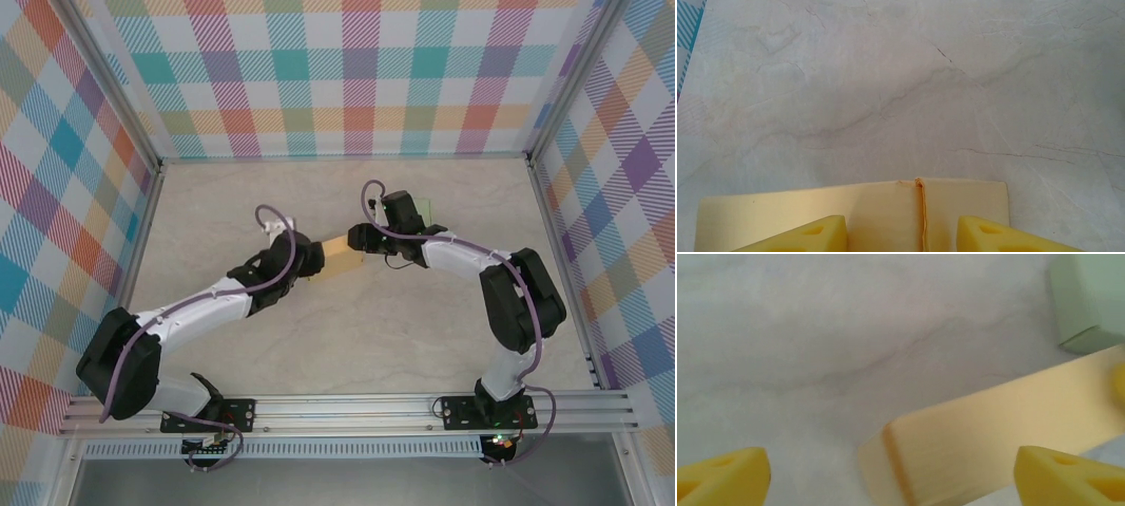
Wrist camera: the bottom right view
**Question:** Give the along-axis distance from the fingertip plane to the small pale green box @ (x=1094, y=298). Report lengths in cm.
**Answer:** about 19.2 cm

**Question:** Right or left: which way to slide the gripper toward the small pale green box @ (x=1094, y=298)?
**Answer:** right

